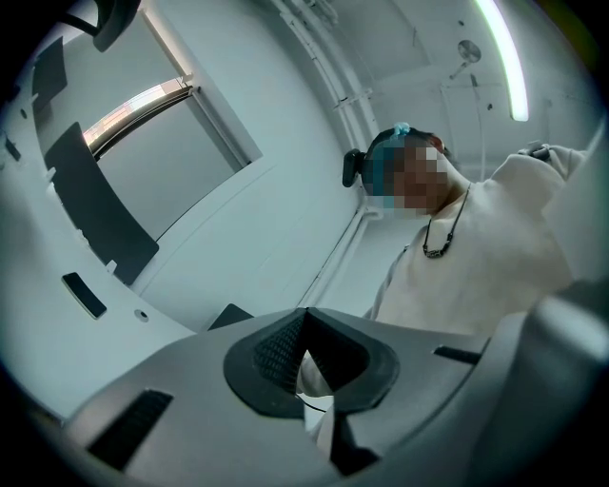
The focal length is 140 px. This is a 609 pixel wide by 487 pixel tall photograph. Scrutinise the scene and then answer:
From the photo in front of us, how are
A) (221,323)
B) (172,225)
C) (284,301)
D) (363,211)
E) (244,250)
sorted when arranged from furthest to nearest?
(363,211)
(284,301)
(244,250)
(221,323)
(172,225)

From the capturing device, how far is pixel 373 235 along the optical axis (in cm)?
176.1

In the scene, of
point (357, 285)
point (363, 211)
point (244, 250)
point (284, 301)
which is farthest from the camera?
point (363, 211)

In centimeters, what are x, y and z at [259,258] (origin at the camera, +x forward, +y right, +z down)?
(93.0, -30.1, 13.0)

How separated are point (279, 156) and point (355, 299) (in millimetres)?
1419

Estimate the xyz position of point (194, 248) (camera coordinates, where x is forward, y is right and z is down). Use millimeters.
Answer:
(645, -575, 52)

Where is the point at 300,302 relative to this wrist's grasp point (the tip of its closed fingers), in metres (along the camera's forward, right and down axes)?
(1.121, -0.045, 0.528)

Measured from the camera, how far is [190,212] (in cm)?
60.4

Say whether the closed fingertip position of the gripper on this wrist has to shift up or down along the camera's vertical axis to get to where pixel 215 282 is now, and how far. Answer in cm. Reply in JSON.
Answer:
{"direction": "down", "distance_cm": 19.6}

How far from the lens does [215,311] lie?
28.70 inches

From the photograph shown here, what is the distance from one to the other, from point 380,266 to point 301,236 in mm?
925

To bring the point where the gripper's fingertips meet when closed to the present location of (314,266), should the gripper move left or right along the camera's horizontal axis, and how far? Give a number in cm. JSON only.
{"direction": "right", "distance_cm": 8.8}

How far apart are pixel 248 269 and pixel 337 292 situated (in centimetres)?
96.9

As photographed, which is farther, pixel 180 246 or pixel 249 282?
pixel 249 282

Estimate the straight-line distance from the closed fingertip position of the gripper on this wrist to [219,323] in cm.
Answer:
81.7

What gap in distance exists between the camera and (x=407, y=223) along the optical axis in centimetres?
162.1

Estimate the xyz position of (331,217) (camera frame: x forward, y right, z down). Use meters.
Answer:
(1.465, 0.284, -0.225)

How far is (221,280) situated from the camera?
0.76 meters

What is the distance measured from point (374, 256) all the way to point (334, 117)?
1.61m

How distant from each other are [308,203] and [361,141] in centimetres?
95.1

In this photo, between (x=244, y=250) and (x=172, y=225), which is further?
(x=244, y=250)

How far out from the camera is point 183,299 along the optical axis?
60.2 cm

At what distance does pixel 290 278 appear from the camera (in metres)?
1.14

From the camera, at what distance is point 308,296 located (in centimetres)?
124.6

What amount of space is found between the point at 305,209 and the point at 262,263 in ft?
1.88

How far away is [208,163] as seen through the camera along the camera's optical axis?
30.61 inches
